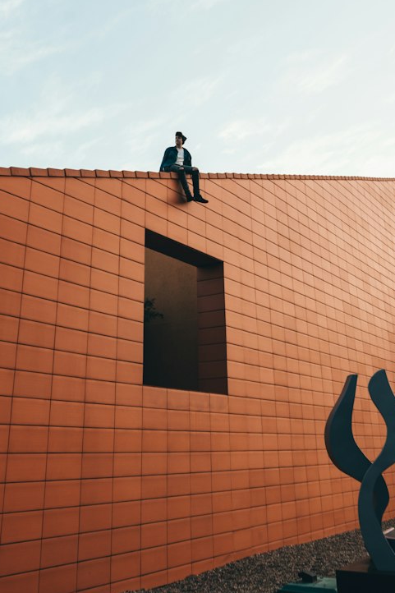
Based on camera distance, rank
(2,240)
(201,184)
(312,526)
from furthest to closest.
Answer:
(312,526)
(201,184)
(2,240)

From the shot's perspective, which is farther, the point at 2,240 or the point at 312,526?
the point at 312,526

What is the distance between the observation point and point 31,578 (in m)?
6.04

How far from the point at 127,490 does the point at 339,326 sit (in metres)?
6.69

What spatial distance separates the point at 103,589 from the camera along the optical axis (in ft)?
22.2

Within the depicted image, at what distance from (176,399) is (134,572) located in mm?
1931

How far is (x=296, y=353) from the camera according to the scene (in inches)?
434

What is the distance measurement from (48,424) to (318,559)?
4.65m

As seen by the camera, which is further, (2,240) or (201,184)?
(201,184)

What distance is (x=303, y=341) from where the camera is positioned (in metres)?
11.3

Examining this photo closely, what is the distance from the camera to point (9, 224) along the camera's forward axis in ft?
19.9

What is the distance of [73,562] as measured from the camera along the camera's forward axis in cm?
647

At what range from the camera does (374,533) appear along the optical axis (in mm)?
6521

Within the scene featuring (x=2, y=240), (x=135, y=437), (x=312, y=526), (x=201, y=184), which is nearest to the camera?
(x=2, y=240)

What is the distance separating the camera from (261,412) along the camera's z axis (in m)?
9.86

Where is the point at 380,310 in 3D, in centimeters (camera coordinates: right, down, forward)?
(424, 22, 1464)

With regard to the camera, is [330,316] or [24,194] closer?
[24,194]

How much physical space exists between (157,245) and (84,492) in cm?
330

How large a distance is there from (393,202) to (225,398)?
381 inches

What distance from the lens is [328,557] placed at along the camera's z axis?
9.23 meters

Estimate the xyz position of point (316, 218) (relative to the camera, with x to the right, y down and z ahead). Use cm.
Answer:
(243, -164, 1240)

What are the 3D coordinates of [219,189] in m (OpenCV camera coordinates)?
(0.35, -1.72, 9.50)

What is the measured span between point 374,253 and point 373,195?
61.6 inches
